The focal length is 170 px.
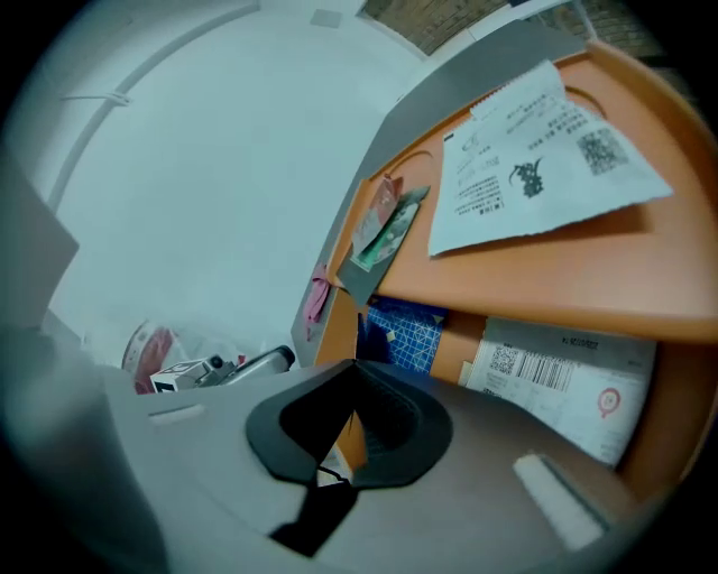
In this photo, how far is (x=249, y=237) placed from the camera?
20.27 inches

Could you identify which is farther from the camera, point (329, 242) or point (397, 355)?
point (329, 242)

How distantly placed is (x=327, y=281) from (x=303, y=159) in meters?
0.53

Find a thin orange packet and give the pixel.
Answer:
[350, 446]

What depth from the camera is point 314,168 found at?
59.1 centimetres

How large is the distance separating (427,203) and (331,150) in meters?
0.73

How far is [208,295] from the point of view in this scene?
46.5 cm

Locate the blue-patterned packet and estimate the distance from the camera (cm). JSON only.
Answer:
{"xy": [406, 334], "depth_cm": 14.6}

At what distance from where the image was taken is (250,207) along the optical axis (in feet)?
1.66

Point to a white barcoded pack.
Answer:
[561,375]

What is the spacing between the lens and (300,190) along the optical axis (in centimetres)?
57.7

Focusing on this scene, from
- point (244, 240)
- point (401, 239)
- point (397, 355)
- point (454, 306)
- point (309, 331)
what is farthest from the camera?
point (244, 240)

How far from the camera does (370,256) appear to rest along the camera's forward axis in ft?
0.42

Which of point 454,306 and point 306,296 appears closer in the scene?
point 454,306

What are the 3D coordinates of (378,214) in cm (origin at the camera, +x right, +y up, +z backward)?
(1.6, 5.3, -13.5)

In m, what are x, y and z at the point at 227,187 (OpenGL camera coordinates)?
(-0.452, 0.312, -0.455)

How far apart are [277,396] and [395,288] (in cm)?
7.9

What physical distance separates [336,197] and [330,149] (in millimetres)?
221

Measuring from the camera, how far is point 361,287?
4.82 inches

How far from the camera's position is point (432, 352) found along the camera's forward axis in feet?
0.39
